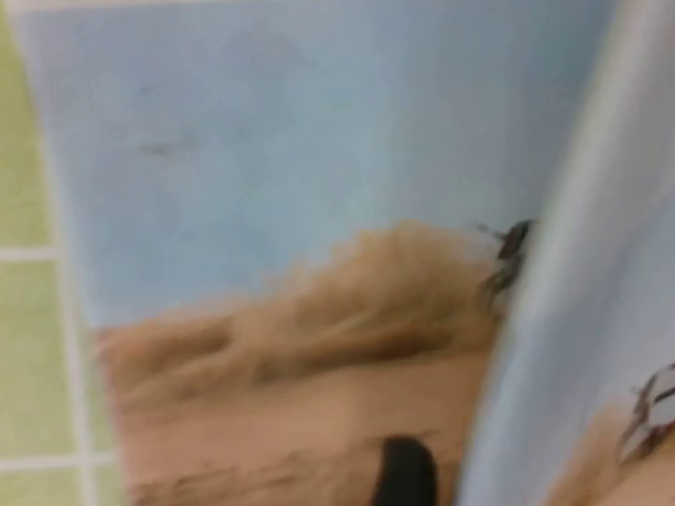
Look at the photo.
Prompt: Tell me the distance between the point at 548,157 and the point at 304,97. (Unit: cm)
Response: I'd say 6.5 cm.

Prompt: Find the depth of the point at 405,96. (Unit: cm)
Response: Around 18.4 cm.

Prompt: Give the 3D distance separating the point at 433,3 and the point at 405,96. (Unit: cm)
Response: Straight line: 2.0 cm.

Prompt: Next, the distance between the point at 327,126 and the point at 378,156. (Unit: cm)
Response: Looks like 1.4 cm.

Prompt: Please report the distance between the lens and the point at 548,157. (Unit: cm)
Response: It's 20.4 cm away.

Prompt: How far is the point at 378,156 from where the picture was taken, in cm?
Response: Around 18.9 cm.

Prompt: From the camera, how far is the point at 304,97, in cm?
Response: I'd say 17.9 cm.

